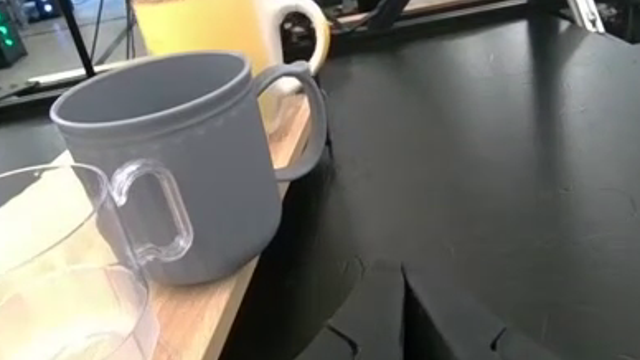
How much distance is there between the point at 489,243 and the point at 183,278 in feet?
0.543

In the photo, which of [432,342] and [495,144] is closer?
[432,342]

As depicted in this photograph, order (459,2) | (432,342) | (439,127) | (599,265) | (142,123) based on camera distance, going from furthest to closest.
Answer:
(459,2) > (439,127) > (599,265) > (142,123) > (432,342)

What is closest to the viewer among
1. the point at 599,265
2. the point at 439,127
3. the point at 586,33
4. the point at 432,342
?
the point at 432,342

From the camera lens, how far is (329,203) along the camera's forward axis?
37.3 cm

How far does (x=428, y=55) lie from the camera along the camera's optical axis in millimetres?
621

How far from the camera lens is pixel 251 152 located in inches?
9.50

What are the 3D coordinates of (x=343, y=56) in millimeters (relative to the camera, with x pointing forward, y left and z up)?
(665, -30, 152)

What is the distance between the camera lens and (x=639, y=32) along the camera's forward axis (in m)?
0.733

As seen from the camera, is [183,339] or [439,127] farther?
[439,127]

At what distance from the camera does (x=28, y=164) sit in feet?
1.835

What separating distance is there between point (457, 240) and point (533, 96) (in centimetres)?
22.6

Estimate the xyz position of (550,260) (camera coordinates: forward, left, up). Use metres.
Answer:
(0.275, -0.122, -0.042)

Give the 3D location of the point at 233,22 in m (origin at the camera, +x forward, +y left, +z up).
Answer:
(0.352, 0.056, 0.102)

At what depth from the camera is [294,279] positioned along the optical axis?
312 millimetres

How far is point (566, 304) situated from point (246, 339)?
0.161m

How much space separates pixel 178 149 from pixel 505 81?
39.0cm

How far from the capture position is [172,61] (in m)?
0.278

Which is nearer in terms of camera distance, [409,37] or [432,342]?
[432,342]

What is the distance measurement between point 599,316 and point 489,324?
196 millimetres

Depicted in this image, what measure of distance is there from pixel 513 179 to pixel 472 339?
1.009ft

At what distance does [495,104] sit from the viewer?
0.471 metres

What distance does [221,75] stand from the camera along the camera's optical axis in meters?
0.268
